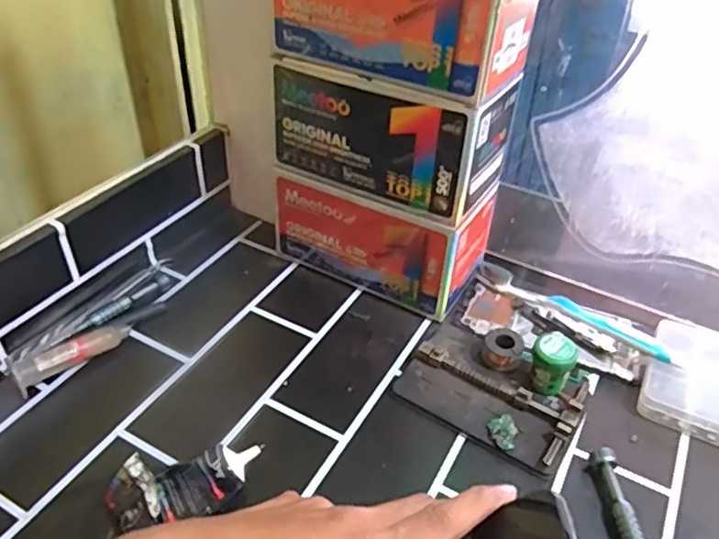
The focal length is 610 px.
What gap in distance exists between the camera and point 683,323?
519 mm

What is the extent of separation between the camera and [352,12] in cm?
42.7

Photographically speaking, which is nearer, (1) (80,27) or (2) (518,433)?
(2) (518,433)

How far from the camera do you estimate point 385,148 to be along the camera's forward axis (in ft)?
1.51

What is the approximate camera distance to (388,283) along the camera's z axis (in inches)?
21.16

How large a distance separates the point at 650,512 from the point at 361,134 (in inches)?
12.99

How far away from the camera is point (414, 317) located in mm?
533

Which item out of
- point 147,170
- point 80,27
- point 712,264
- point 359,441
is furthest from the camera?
point 80,27

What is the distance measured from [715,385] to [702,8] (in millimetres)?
276

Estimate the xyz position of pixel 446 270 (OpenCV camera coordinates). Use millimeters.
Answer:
(70, 1, 495)

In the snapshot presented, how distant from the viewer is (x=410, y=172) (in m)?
0.46

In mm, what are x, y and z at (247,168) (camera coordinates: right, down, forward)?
(-116, -105, 633)

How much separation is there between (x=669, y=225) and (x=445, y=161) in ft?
0.64

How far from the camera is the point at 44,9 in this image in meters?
0.82

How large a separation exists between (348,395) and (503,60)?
10.49 inches

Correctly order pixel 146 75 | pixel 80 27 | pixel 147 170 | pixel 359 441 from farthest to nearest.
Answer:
pixel 146 75
pixel 80 27
pixel 147 170
pixel 359 441

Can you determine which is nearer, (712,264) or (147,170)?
(712,264)

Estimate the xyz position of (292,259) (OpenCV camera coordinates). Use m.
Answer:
(-0.065, -0.009, 0.591)

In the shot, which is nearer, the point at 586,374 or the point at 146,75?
the point at 586,374

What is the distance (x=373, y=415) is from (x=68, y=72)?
72.6 cm

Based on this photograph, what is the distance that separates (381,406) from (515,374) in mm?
111

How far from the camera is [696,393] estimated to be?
470 mm

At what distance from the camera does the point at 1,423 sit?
1.405 feet
